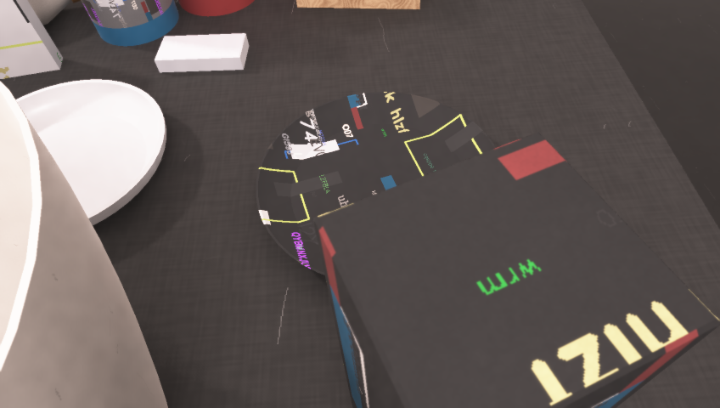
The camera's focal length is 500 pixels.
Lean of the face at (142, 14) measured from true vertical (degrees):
0
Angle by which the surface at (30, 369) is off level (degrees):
86
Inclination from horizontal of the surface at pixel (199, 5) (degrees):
90
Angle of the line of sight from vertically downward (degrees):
37
